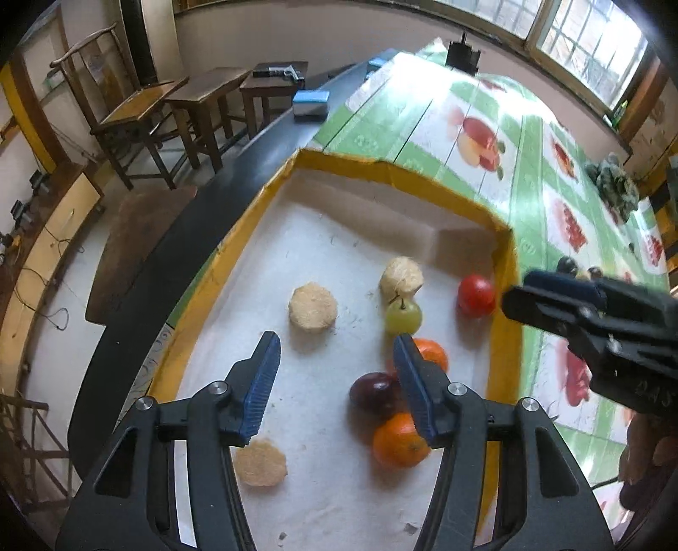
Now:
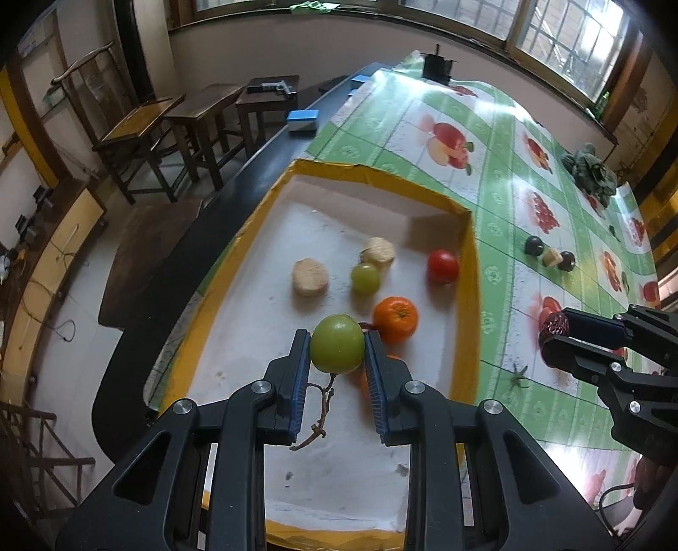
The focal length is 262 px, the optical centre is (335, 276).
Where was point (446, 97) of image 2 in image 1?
[475, 89]
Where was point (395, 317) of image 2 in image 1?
hidden
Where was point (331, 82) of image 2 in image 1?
[342, 69]
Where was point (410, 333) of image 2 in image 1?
hidden
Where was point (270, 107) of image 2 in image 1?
[276, 93]
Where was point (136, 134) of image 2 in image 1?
[135, 117]
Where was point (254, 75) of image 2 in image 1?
[260, 59]
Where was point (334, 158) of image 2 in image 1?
[348, 149]
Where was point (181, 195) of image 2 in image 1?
[180, 182]
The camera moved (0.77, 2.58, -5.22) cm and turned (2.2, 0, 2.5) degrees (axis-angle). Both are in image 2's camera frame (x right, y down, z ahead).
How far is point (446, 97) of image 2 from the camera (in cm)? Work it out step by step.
Same point in image 1: (475, 89)
Lens distortion: too large to triangulate
Estimated depth ≈ 33.3 cm
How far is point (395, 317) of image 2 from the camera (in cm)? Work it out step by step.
Same point in image 1: hidden, so can't triangulate
Estimated depth ≈ 18.5 cm
